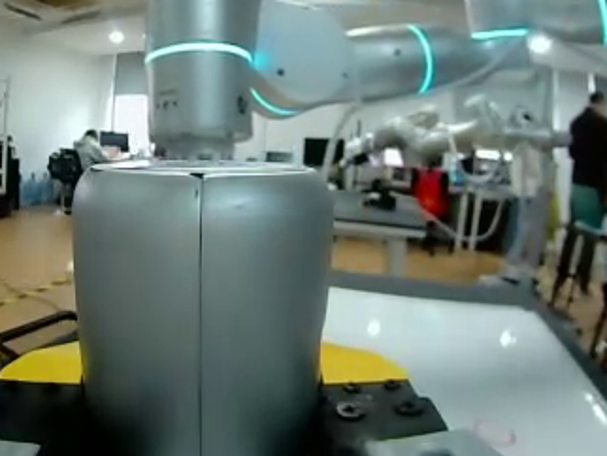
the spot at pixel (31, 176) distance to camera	4.37m
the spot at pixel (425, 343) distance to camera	0.51m
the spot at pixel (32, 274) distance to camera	2.36m
